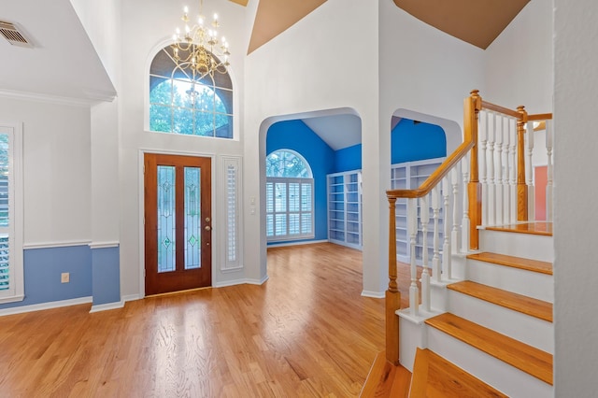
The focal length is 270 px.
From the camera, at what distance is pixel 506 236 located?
204 centimetres

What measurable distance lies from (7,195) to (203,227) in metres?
2.25

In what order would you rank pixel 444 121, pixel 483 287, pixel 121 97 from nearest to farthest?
1. pixel 483 287
2. pixel 121 97
3. pixel 444 121

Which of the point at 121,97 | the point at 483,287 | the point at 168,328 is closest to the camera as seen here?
the point at 483,287

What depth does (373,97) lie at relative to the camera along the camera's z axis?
3514 millimetres

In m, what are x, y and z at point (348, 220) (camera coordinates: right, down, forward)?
(1.41, 0.59, 7.49)

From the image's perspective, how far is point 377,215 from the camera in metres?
3.53

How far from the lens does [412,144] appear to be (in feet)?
19.0

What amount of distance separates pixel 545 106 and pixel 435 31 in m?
2.00

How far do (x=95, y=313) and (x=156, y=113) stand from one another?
8.94 ft

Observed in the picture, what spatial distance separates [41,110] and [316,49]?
367 centimetres

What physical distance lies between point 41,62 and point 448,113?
5.12 m

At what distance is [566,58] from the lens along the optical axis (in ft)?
1.37

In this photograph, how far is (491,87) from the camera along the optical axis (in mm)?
4684

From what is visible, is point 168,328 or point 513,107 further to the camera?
point 513,107

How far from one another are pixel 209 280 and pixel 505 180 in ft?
12.7

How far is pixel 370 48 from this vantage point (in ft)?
11.5

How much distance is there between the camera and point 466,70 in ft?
14.8

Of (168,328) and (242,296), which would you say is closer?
(168,328)

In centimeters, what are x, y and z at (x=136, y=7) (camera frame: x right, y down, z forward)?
(-222, -263, 364)

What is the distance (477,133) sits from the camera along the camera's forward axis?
217cm

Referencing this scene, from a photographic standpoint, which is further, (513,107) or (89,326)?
(513,107)

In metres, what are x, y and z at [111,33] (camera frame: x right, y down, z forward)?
(-2.15, -1.90, 3.05)
